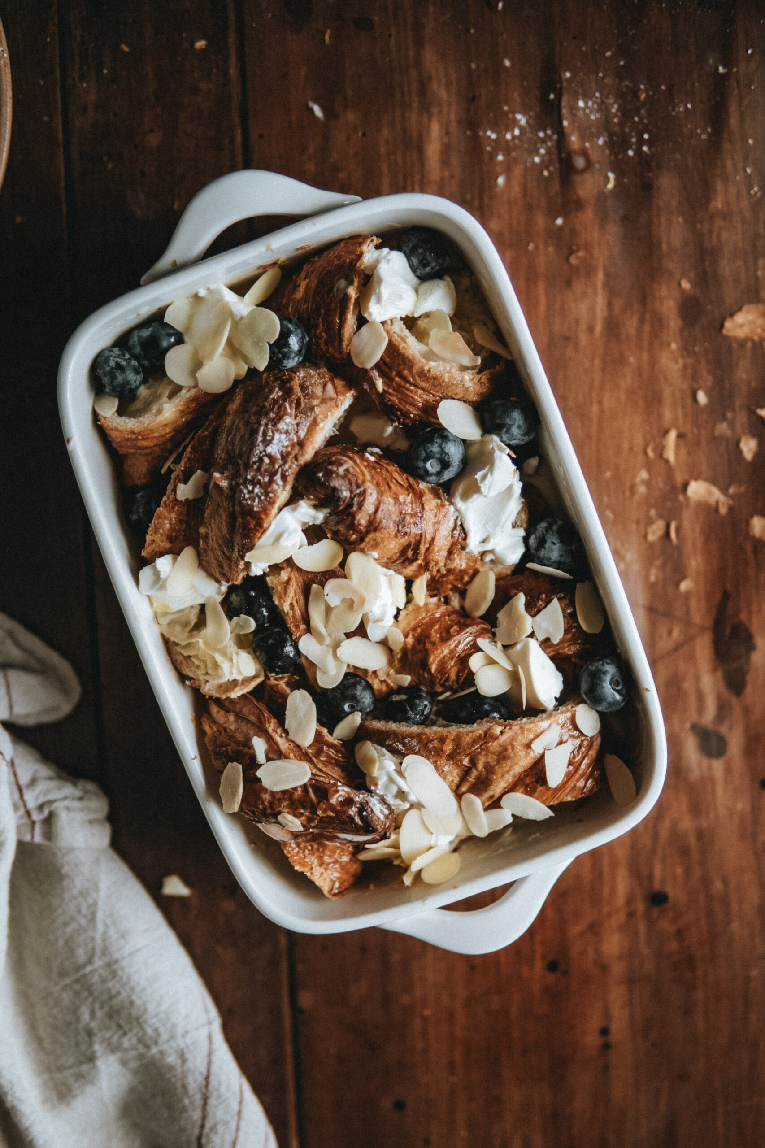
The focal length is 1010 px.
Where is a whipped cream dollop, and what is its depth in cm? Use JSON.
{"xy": [489, 501], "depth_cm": 32.5}
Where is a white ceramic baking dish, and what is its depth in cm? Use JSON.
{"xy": [179, 705], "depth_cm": 33.5}
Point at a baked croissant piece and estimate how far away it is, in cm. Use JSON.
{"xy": [497, 755], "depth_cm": 32.4}
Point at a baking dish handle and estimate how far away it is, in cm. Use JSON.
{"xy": [238, 208], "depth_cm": 31.8}
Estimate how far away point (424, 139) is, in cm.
37.5
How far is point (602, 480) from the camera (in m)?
0.384
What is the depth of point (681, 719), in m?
0.394
